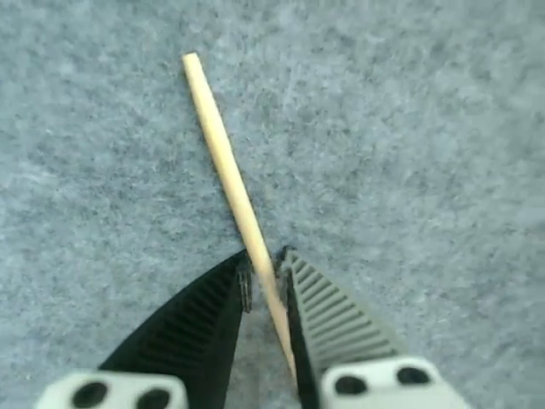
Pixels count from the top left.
(1) Give the depth of the surface at (101, 141) relative to the camera. I need it in mm.
Solution: 105 millimetres
(2) Distance of the surface at (166, 26) from the lens? I need it in mm.
Solution: 95 millimetres
(3) Please verify whether the lens is less than 240 millimetres from the surface at (497, 142).
Solution: Yes
(4) Check whether the distance from the camera to the surface at (134, 217) is below 80 millimetres.
Solution: No
(5) depth from camera for the surface at (335, 302)
I need it in mm.
Solution: 98 millimetres
(6) What depth would a depth sensor at the camera report for the surface at (297, 218)? I need it in mm.
Solution: 113 millimetres
(7) Estimate how far from the lens the surface at (341, 110) is. I need it in mm.
Solution: 102 millimetres
